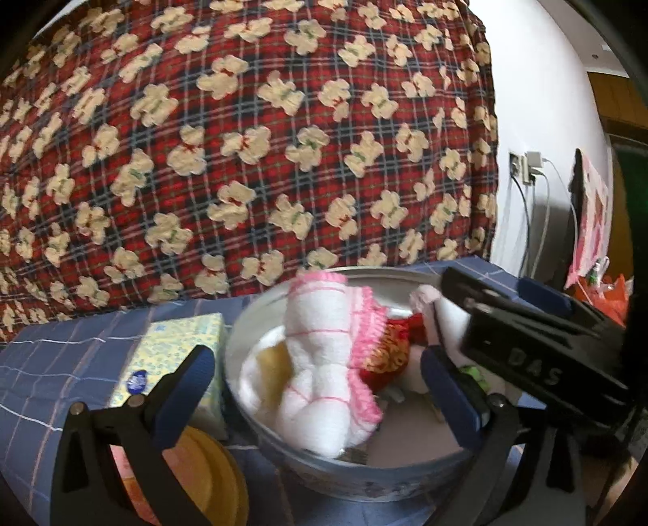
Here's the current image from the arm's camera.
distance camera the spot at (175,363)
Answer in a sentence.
It's roughly 6.8 inches from the lens.
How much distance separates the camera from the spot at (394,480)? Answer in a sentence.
I'd say 3.5 inches.
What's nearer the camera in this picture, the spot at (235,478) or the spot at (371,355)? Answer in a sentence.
The spot at (235,478) is closer.
